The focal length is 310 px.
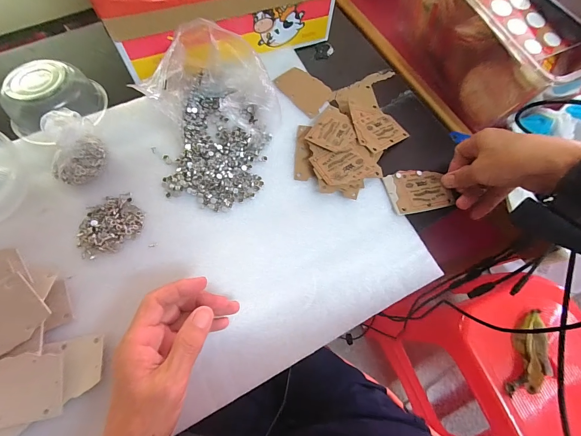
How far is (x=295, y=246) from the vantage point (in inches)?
13.70

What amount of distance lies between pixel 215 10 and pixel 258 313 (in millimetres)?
354

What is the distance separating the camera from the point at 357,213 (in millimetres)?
360

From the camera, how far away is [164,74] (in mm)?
308

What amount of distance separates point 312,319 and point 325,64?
363 millimetres

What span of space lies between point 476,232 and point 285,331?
0.583 meters

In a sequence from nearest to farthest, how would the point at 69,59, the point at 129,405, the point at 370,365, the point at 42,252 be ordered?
1. the point at 129,405
2. the point at 42,252
3. the point at 69,59
4. the point at 370,365

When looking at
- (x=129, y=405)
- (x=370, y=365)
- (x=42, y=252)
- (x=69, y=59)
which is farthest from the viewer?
(x=370, y=365)

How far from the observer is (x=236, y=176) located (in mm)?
359

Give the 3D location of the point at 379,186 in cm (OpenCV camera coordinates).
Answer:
(10.8, -3.9, 37.4)

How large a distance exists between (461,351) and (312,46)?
25.12 inches

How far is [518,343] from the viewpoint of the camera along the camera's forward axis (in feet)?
1.927

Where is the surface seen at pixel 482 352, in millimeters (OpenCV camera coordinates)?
(370, 260, 591)

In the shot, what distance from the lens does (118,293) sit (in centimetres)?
31.1

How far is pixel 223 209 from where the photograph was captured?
352 millimetres

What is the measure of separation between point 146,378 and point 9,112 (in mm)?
355

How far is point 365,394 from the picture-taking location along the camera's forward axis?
1.408 feet

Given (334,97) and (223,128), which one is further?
(334,97)

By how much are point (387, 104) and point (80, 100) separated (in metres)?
0.400

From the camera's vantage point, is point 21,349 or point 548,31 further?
point 548,31

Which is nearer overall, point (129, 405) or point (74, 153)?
point (129, 405)

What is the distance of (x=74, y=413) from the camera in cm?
27.7

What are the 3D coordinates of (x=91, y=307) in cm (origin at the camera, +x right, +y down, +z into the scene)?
(-19.9, 8.9, 30.6)
